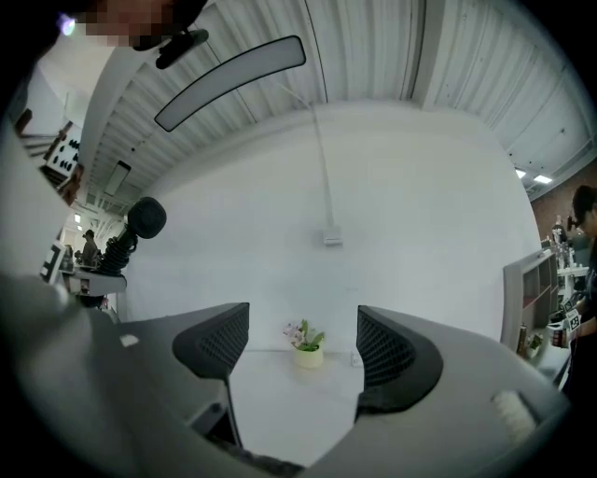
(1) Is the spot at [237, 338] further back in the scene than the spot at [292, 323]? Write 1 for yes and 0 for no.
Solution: 0
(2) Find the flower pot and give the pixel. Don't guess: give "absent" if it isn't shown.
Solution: [306, 345]
